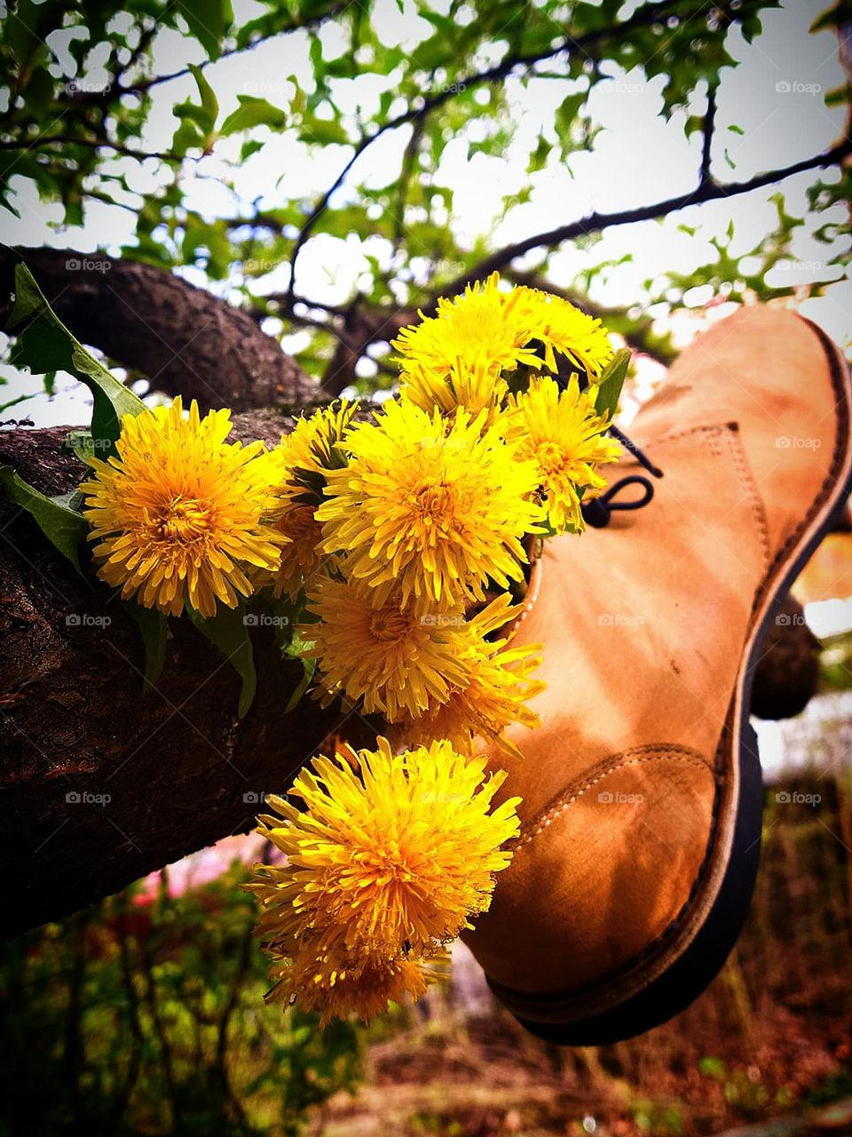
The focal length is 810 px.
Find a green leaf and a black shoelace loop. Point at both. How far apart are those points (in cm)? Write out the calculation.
Green leaf: pixel (232, 647), depth ≈ 14.8 cm
Black shoelace loop: pixel (609, 497), depth ≈ 25.4 cm
Difference in the image plane ≈ 9.9 cm
Depth difference = 25.4 − 14.8 = 10.6 cm
Straight-line distance = √(difference in the image plane² + depth difference²) = √(9.9² + 10.6²) = 14.5 cm
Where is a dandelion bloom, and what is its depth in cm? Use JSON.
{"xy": [378, 865], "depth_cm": 13.1}
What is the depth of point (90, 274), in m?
0.294
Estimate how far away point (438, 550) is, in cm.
12.7
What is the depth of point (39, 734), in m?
0.135
